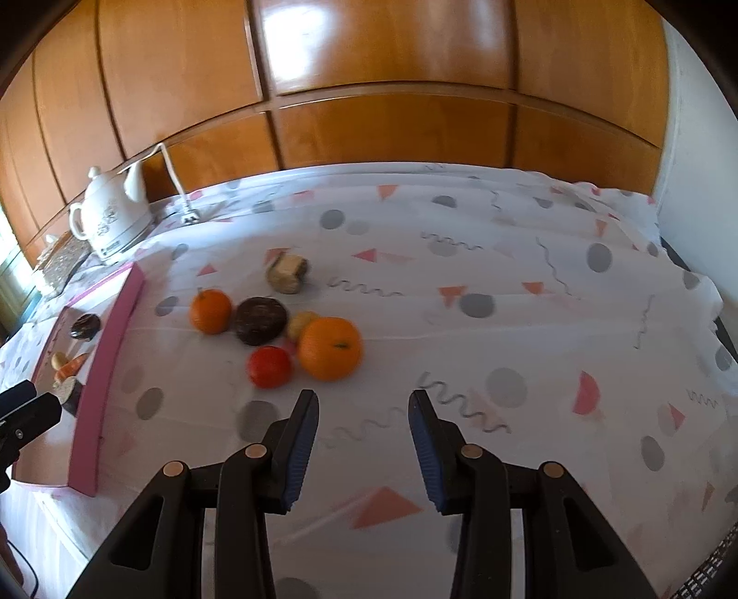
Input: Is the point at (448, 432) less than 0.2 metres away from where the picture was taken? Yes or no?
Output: yes
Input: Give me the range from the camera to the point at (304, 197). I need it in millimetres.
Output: 327
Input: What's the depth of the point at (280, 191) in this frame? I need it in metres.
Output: 0.394
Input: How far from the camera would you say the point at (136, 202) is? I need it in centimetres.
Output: 36.9
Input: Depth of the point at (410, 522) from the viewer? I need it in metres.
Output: 0.116
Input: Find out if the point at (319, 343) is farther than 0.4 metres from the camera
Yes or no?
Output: no
